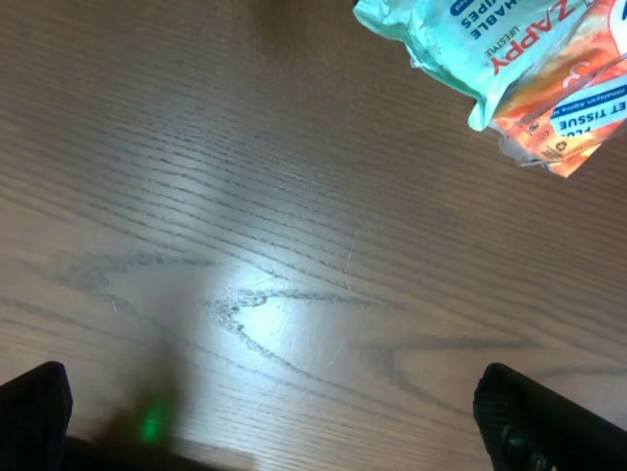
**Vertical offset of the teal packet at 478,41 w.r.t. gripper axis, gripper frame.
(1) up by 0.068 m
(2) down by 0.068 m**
(1)

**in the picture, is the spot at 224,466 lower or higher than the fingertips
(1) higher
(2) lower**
(2)

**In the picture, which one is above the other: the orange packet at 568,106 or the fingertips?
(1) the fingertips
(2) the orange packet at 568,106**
(2)

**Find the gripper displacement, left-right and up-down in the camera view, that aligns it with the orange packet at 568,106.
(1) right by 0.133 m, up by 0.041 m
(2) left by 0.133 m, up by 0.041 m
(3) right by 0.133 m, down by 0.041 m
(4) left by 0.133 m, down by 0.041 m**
(1)

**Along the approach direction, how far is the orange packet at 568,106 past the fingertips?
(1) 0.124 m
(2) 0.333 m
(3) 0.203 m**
(1)

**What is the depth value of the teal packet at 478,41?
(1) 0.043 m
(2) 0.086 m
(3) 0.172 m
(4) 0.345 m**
(3)

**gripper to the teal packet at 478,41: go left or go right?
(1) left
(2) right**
(2)

